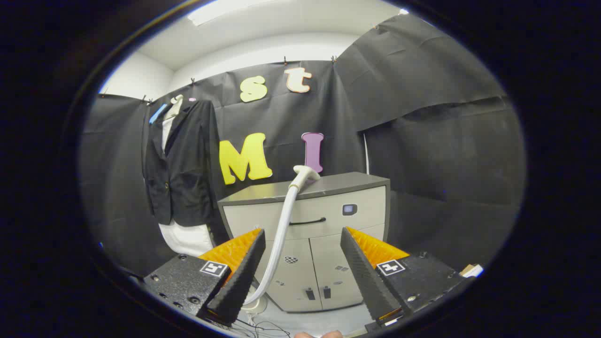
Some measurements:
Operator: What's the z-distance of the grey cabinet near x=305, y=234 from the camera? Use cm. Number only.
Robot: 41.5
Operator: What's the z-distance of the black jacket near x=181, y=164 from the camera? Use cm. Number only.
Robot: 44.6
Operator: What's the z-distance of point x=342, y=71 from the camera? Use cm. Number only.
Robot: 85.2
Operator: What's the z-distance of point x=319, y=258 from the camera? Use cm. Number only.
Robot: 42.3
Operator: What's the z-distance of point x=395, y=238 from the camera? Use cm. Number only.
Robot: 71.6
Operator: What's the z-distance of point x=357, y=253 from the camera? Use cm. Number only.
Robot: 9.5
